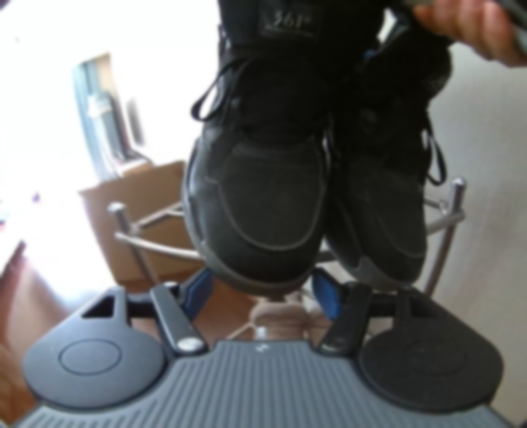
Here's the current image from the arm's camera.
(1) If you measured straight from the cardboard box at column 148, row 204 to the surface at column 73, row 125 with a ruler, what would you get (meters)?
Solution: 2.94 m.
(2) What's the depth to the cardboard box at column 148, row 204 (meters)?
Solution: 1.34 m.
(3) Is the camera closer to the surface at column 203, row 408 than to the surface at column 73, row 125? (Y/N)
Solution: Y.
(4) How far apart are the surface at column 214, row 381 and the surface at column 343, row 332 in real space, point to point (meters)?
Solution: 0.04 m.
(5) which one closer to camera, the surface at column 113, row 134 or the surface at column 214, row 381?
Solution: The surface at column 214, row 381.
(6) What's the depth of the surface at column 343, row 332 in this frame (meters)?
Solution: 0.07 m.
